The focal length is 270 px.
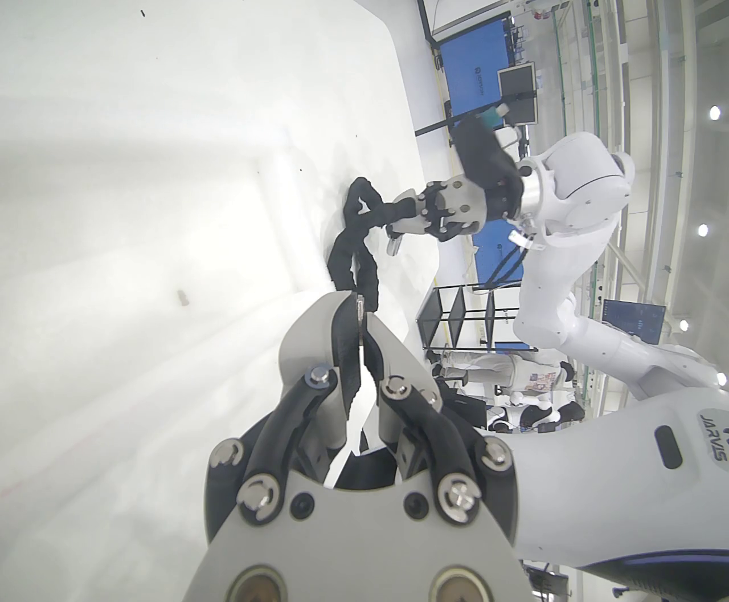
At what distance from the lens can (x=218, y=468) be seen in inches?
2.73

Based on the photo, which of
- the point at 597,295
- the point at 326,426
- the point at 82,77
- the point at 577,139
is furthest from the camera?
the point at 597,295

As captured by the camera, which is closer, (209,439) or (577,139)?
(209,439)

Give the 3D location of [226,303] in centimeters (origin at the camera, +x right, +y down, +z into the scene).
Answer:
(-10.6, -0.5, 22.2)

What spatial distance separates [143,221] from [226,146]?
0.285 feet

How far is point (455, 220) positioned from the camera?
33.5 centimetres

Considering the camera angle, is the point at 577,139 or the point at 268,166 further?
the point at 577,139

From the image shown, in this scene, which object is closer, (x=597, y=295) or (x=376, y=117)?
(x=376, y=117)

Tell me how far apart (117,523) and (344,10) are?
27.47 inches

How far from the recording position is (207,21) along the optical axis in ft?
0.71

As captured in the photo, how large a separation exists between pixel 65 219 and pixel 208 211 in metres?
0.09

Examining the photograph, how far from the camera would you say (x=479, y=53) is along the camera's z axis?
12.543 ft

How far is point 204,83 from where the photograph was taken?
0.712 ft

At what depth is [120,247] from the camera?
162 millimetres

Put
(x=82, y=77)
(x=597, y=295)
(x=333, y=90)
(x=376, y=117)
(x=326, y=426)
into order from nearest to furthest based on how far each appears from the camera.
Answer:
1. (x=326, y=426)
2. (x=82, y=77)
3. (x=333, y=90)
4. (x=376, y=117)
5. (x=597, y=295)

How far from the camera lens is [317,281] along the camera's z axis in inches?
10.80

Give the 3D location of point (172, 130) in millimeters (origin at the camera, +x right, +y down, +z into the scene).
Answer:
(-135, -131, 190)

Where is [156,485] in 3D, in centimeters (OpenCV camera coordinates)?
(-13.5, 11.8, 17.5)

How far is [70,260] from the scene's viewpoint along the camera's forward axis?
141mm

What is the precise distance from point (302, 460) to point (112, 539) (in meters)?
0.18

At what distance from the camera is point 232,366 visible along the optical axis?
23.1 cm

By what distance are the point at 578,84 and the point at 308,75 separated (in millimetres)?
5995

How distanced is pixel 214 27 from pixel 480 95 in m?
5.25
